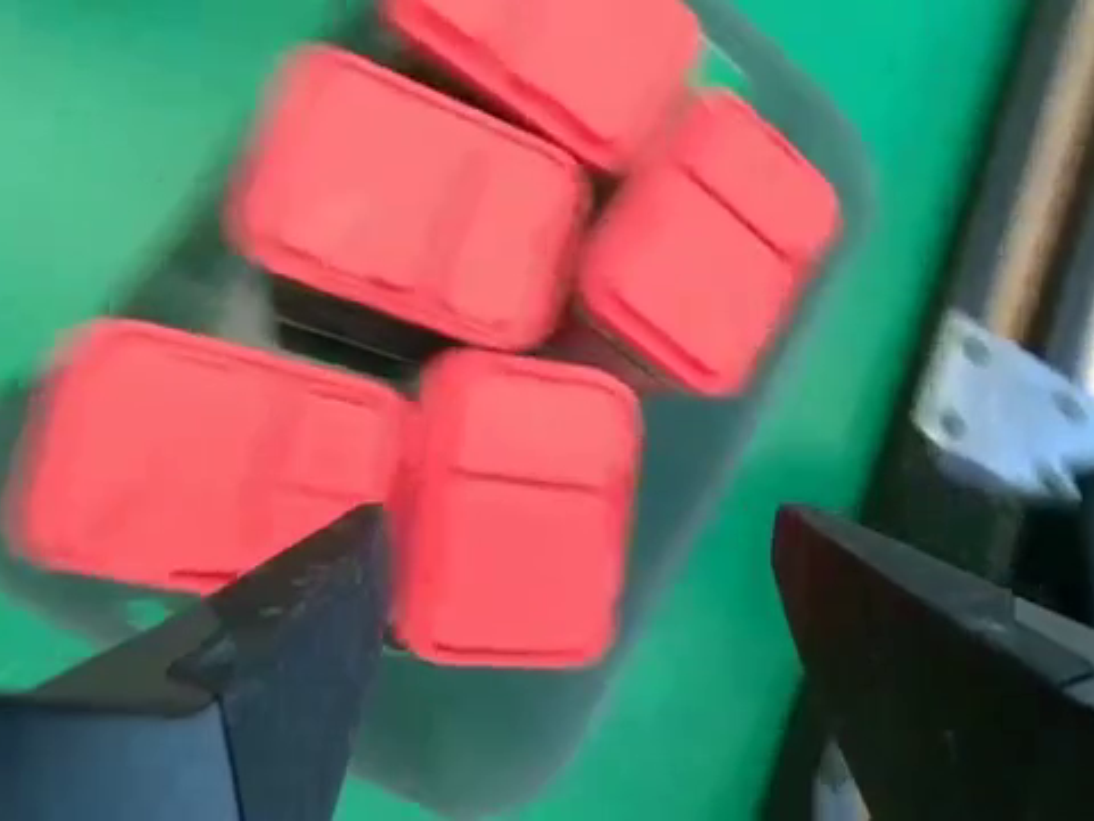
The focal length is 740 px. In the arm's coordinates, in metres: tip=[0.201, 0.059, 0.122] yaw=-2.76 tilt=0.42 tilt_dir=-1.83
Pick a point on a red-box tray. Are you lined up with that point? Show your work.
Red-box tray: pixel (719, 226)
Where the gripper would land: (515, 489)
Gap right in the picture: about 0.052 m
Gap up in the picture: about 0.062 m
Picture right, in the arm's axes = (cos(yaw), sin(yaw)) = (cos(-2.76), sin(-2.76)) = (-0.928, -0.372)
Picture up, in the arm's axes = (-sin(yaw), cos(yaw)) = (0.372, -0.928)
Move = gap right * picture right + gap up * picture up = 0.052 * (-0.928, -0.372) + 0.062 * (0.372, -0.928) = (-0.025, -0.077) m
Target = tip + move = (0.201, 0.059) + (-0.025, -0.077) = (0.176, -0.018) m
Distance to move = sqrt((-0.025)^2 + (-0.077)^2) = 0.081 m
Lined up (within 0.02 m)? 0.081 >= 0.02, so no
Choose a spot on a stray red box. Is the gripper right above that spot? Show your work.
Stray red box: pixel (206, 445)
Where the gripper would land: (515, 489)
Gap right in the picture: about -0.062 m
Gap up in the picture: about 0.011 m
Picture right, in the arm's axes = (cos(yaw), sin(yaw)) = (cos(-2.76), sin(-2.76)) = (-0.928, -0.372)
Picture up, in the arm's axes = (-sin(yaw), cos(yaw)) = (0.372, -0.928)
Move = gap right * picture right + gap up * picture up = -0.062 * (-0.928, -0.372) + 0.011 * (0.372, -0.928) = (0.062, 0.013) m
Target = tip + move = (0.201, 0.059) + (0.062, 0.013) = (0.263, 0.072) m
Distance to move = sqrt(0.062^2 + 0.013^2) = 0.063 m
Lined up (within 0.02 m)? 0.063 >= 0.02, so no
